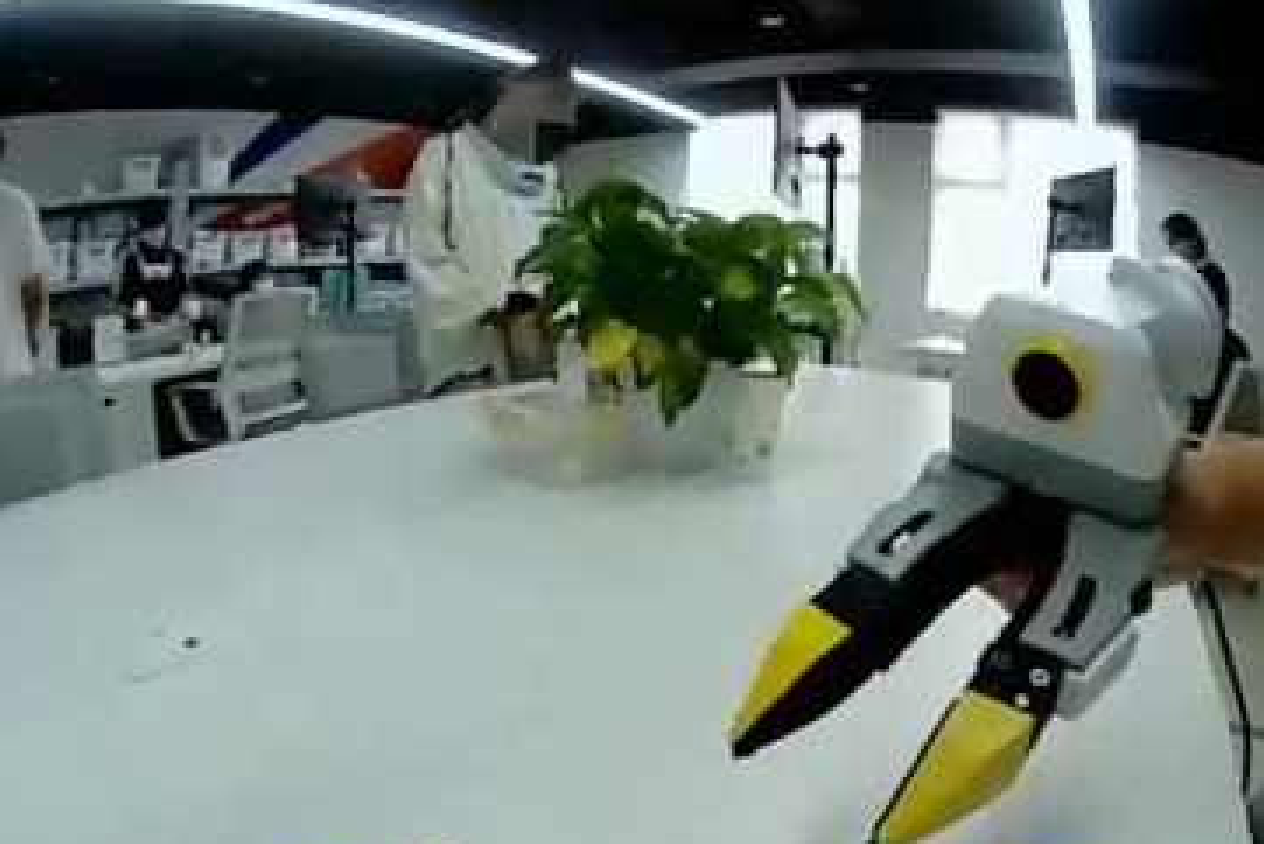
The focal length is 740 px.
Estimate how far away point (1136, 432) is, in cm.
19.3
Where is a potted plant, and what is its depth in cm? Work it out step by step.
Pixel: (695, 306)
Edge pixels: (606, 388), (770, 216)
Apparent size = √((770 - 606)² + (388 - 216)²) = 238 px
Physical size ≈ 25.4 cm
Depth = focal length × physical size / apparent size = 740 × 25.4 / 238 = 79.0 cm
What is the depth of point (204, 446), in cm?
261.5
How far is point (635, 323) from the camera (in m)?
0.733
